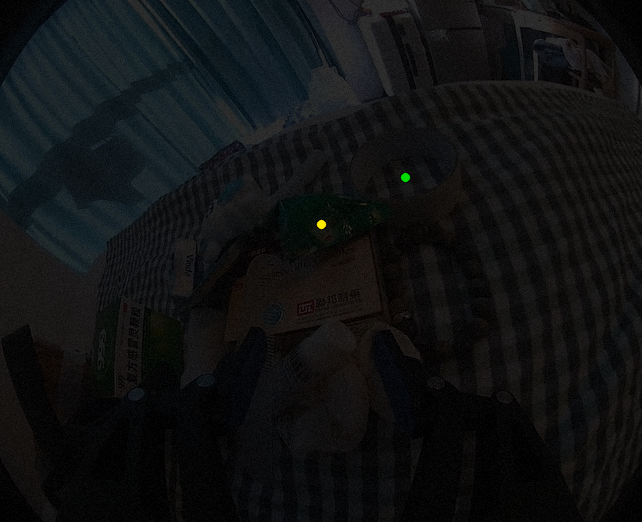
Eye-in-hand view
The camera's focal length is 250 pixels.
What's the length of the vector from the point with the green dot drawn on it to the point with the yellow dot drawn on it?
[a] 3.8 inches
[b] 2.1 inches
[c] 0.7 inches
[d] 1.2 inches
[a]
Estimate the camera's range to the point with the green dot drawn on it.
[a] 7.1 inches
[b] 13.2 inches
[a]
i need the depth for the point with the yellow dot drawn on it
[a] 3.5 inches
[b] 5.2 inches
[b]
